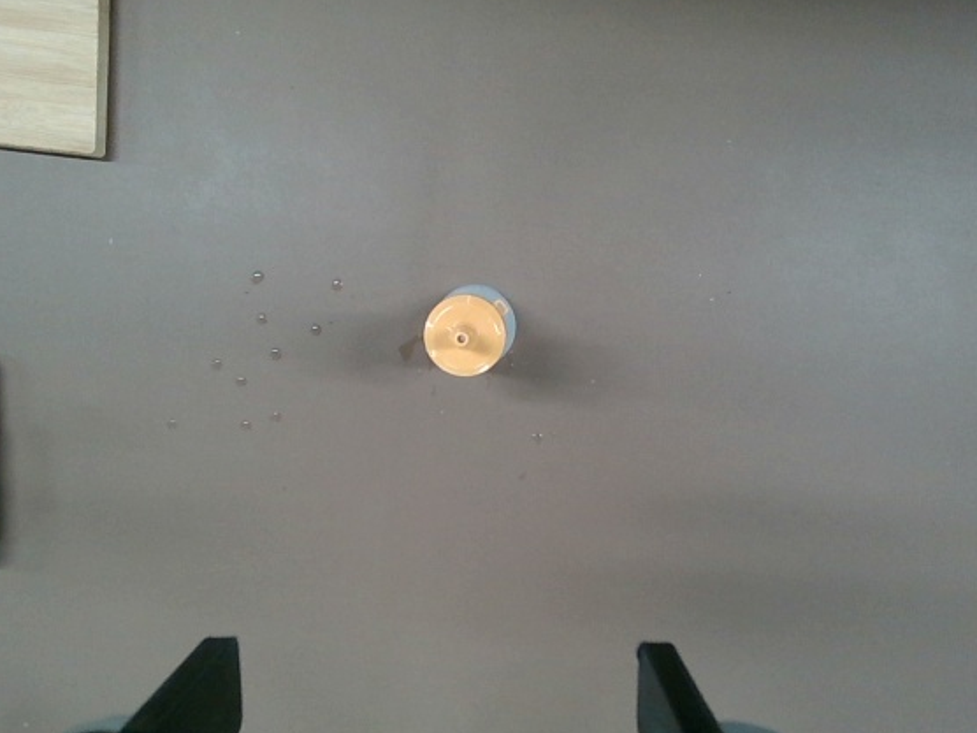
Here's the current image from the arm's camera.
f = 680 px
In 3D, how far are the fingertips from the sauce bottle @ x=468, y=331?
~28.5 cm

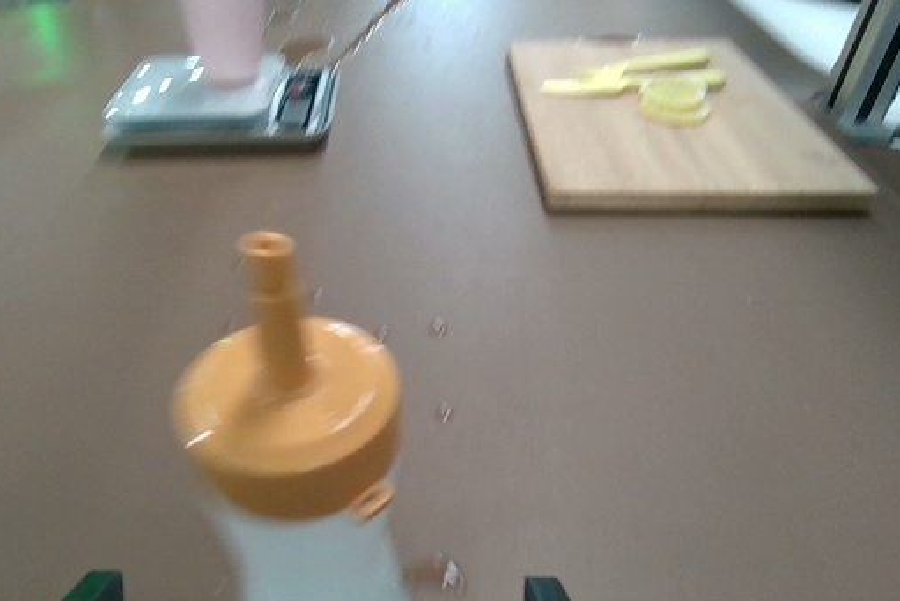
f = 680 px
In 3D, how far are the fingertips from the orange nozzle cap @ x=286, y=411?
~4.6 cm

